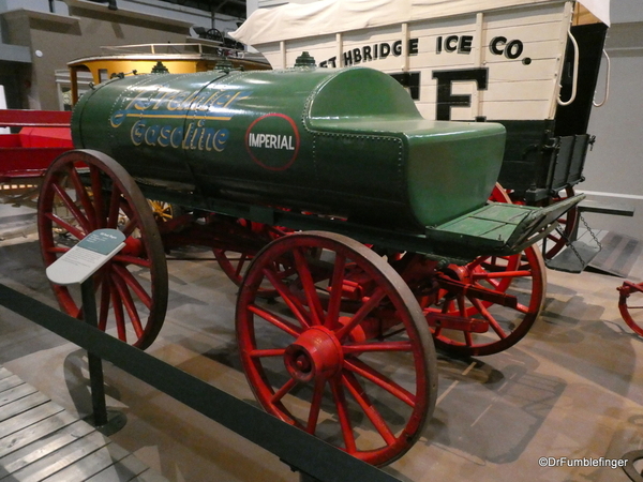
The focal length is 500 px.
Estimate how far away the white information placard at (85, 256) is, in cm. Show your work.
Opposite edges: (54, 283), (119, 230)
Actual size ≈ 39.2 cm
Apparent size = √((119 - 54)² + (283 - 230)²) = 84 px
Depth = focal length × actual size / apparent size = 500 × 39.2 / 84 = 233.3 cm
